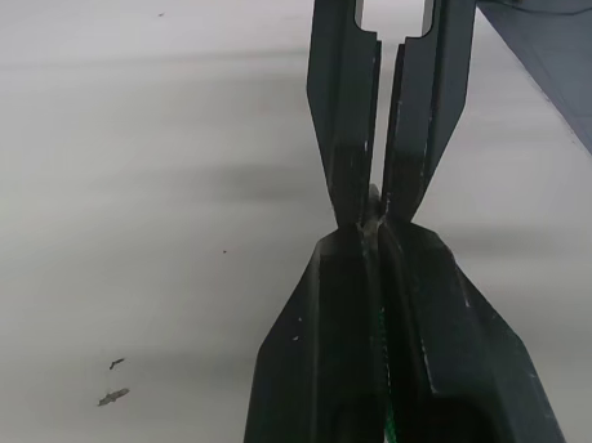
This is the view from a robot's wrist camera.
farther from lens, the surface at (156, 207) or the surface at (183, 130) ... The surface at (183, 130)
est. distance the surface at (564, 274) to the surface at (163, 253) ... 5.0 in
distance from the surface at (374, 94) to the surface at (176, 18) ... 10.2 in
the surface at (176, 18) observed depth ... 12.7 in
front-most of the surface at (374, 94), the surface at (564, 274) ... The surface at (374, 94)
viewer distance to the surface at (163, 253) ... 6.8 in
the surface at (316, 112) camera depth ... 4.2 in
